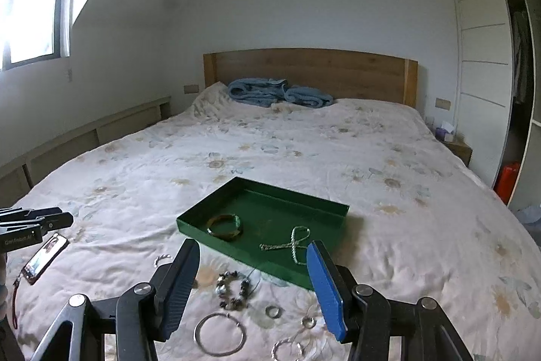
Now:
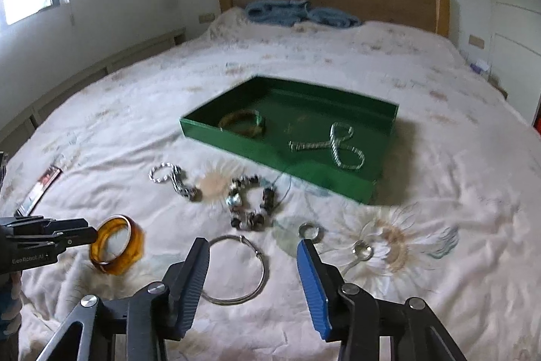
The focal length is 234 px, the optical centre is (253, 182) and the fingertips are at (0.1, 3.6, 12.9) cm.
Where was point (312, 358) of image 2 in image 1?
out of view
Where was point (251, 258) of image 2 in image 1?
[234, 328]
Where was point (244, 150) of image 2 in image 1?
[227, 250]
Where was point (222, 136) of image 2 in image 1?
[209, 238]
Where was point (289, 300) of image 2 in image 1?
[259, 353]
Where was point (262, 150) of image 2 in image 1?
[240, 251]
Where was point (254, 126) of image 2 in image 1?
[234, 229]
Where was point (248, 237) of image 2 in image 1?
[232, 314]
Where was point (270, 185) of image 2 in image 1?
[246, 278]
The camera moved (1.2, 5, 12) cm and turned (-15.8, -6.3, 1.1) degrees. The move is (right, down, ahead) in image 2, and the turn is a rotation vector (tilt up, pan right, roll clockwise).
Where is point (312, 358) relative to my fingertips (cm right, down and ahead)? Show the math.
Same point in image 1: out of view, so can't triangulate
Depth by eye ≈ 13.1 cm
Right of the camera ≈ 4.2 cm
Down from the camera ≈ 12.9 cm
Offset = (right, down, depth) − fingertips = (4.2, 12.9, 13.1) − (0.1, 3.6, 12.9) = (4.1, 9.3, 0.2) cm
Would closing now pinch that exact spot? no
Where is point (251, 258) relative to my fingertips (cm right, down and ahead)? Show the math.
Same point in image 1: (234, 328)
Lens distortion: too large to triangulate
Depth by eye ≈ 20.4 cm
Right of the camera ≈ -0.2 cm
Down from the camera ≈ 6.9 cm
Offset = (right, down, depth) − fingertips = (-0.2, 6.9, 20.4) − (0.1, 3.6, 12.9) = (-0.3, 3.3, 7.5) cm
Would closing now pinch that exact spot? no
